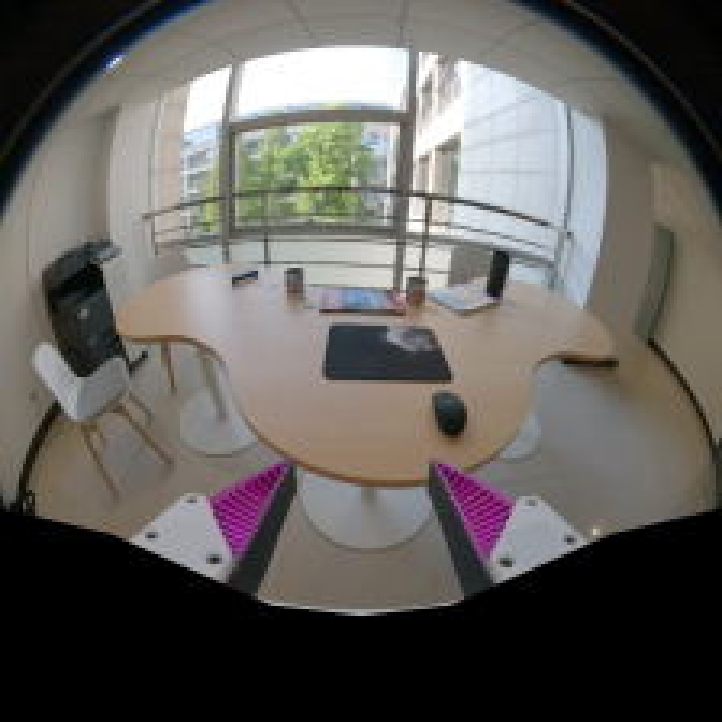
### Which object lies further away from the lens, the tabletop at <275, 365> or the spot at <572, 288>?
spot at <572, 288>

